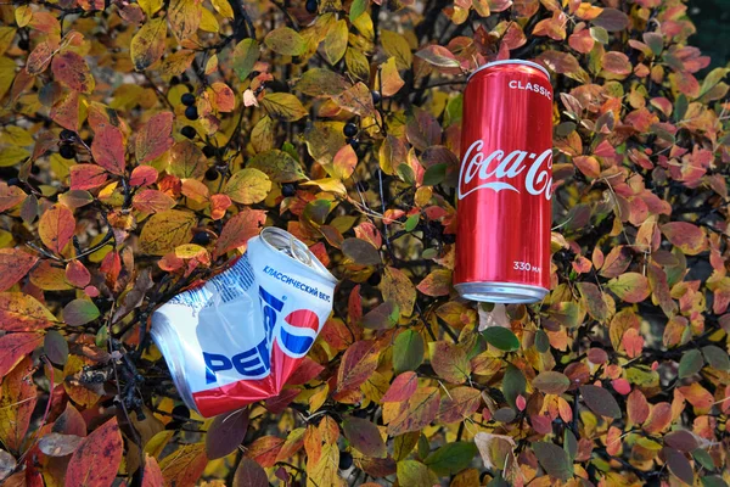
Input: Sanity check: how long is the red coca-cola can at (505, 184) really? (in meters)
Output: 0.147
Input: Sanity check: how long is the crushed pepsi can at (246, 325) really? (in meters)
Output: 0.104
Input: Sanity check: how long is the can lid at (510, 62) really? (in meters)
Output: 0.048
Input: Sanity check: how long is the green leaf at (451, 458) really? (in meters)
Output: 0.030
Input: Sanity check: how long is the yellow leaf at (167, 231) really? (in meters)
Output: 0.037
